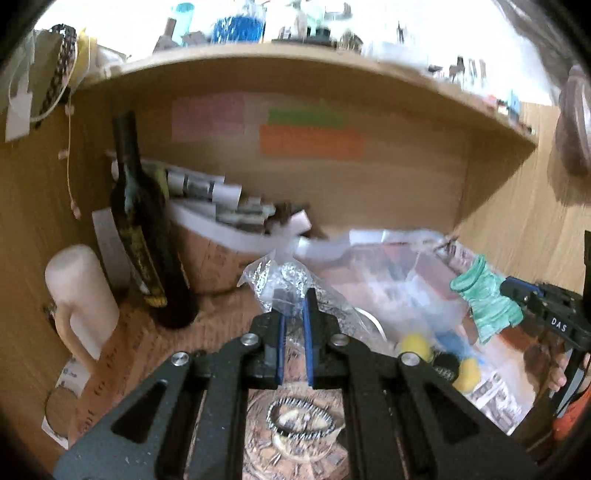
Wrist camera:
**Question:** Find a dark wine bottle. Give the pixel, then the depth in centimetres.
**Answer:** 148,236, 22.0 cm

**Question:** Measure the straight-line distance from the spot at pixel 464,236 to the spot at pixel 358,151. Answer in centimetres.
**Answer:** Roughly 36.9 cm in a straight line.

**Question:** Can you tell if the spot at pixel 458,130 is more than 20 cm away from the camera?
**Answer:** Yes.

